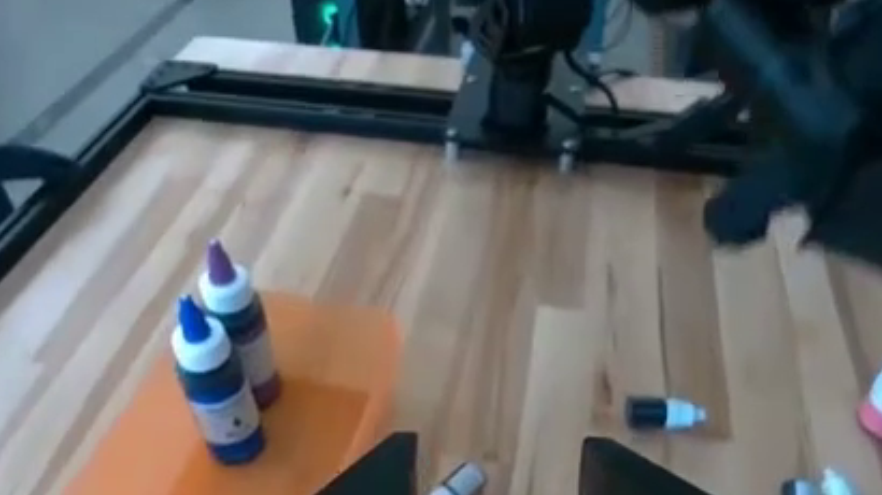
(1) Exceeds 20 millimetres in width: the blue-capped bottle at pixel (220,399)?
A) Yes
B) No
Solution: A
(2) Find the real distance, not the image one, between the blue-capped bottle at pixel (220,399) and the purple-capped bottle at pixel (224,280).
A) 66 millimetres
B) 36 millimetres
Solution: A
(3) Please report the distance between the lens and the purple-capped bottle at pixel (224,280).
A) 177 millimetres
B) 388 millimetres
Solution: B
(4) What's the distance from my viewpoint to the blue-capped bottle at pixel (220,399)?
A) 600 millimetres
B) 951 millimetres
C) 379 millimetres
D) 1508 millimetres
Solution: C
